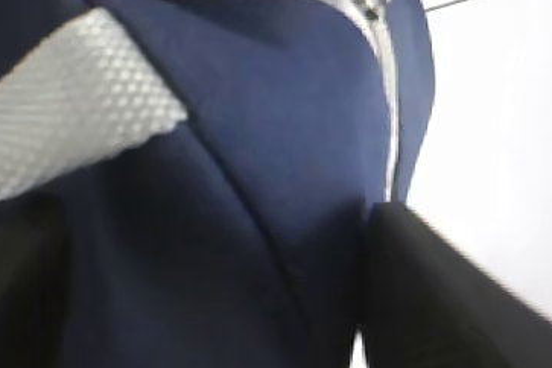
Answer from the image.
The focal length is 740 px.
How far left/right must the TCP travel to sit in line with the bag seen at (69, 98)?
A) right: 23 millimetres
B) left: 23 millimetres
B)
